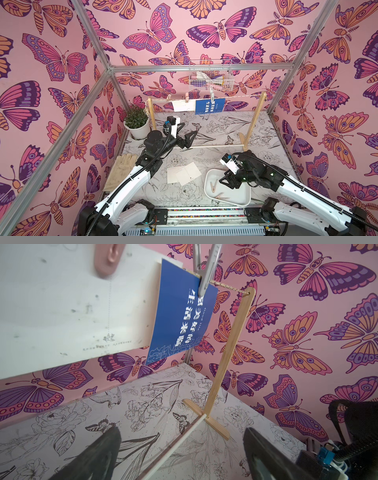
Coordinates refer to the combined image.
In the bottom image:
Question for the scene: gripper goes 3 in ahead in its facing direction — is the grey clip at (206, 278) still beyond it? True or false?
true
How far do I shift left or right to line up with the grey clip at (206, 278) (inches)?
1.2 in right
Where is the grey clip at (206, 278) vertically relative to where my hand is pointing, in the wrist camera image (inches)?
3.9 in up
